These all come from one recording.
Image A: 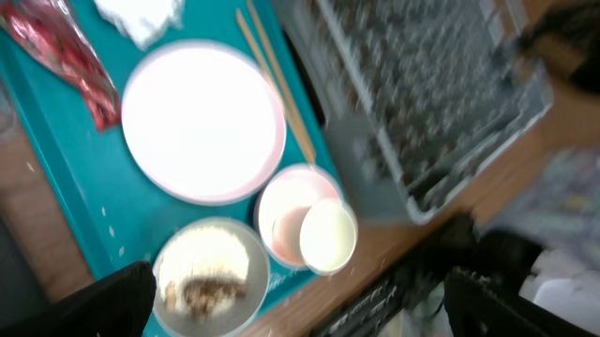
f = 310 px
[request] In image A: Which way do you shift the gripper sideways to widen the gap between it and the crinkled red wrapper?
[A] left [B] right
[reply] B
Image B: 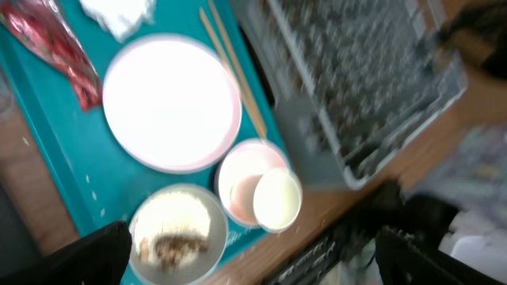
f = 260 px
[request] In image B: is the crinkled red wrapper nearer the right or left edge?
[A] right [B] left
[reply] B
